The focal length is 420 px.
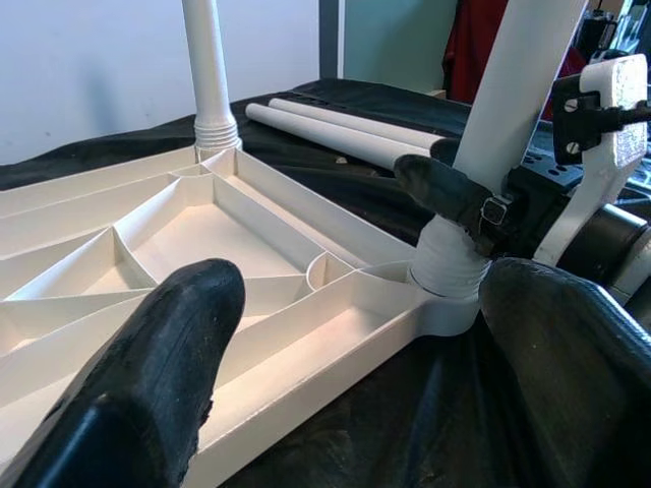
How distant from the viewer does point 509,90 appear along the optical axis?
186 mm

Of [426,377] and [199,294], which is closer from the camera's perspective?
[199,294]

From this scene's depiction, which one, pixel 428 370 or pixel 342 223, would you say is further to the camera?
pixel 342 223

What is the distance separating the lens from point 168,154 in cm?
40.3

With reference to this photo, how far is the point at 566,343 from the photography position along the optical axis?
0.233ft

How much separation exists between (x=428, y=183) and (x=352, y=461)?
0.136 m

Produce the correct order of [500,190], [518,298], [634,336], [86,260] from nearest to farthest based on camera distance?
[634,336] → [518,298] → [500,190] → [86,260]

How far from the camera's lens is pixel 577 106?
168 millimetres

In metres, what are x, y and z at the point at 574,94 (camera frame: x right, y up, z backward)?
(0.101, 0.062, -0.168)

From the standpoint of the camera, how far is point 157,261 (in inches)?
11.72

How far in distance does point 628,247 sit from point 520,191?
0.050 meters

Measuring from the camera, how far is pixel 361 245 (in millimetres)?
306

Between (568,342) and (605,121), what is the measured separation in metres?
0.132

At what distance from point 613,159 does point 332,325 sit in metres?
0.164

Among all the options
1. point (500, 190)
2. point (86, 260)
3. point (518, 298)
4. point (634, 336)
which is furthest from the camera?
point (86, 260)

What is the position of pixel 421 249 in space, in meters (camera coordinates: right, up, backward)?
(0.054, -0.004, -0.240)

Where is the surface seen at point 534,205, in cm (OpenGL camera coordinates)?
(9.6, 1.8, -19.2)

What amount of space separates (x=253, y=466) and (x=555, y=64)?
224mm

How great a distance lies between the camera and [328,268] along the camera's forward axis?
269 millimetres

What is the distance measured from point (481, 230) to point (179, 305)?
0.552 ft

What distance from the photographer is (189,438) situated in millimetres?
71

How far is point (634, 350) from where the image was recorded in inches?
2.42
